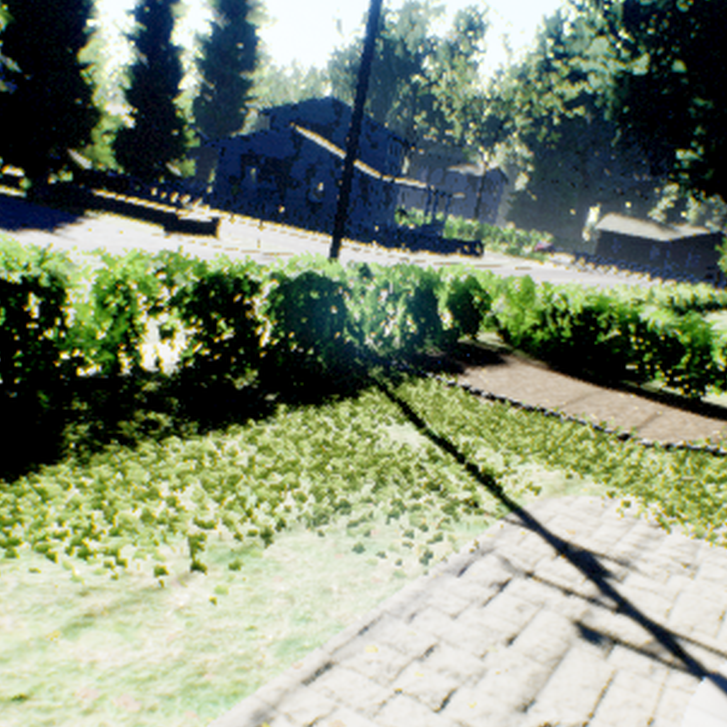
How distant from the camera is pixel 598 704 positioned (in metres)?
5.24

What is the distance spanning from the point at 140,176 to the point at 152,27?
9.98 m

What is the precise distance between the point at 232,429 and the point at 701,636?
567 cm

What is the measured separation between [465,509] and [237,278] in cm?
493

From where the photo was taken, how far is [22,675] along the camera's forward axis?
454 centimetres

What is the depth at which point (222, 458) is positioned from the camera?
868 centimetres

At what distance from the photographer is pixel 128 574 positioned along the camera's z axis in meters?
5.89

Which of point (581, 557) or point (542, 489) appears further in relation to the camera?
point (542, 489)

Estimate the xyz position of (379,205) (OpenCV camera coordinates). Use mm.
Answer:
(1429, -13202, 67473)

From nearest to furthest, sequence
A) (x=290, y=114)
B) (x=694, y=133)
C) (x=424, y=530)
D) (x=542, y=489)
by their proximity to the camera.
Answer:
(x=424, y=530) → (x=542, y=489) → (x=694, y=133) → (x=290, y=114)

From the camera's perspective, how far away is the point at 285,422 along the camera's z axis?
400 inches

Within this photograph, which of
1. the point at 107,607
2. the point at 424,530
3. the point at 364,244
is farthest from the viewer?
the point at 364,244

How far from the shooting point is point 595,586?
7.11 meters

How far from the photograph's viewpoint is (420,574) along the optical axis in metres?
6.74

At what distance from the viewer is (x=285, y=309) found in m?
12.5

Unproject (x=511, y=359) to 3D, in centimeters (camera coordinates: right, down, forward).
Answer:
(358, -1, 1854)

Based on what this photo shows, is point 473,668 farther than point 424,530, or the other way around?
point 424,530

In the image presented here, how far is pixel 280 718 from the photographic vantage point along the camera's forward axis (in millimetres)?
4532

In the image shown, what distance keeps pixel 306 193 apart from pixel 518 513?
50.8 meters

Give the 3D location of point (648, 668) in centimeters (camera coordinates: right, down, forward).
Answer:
(225, 241, 583)

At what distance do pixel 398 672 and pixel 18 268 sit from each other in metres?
5.92

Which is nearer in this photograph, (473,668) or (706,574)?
(473,668)

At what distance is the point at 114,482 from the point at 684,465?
330 inches
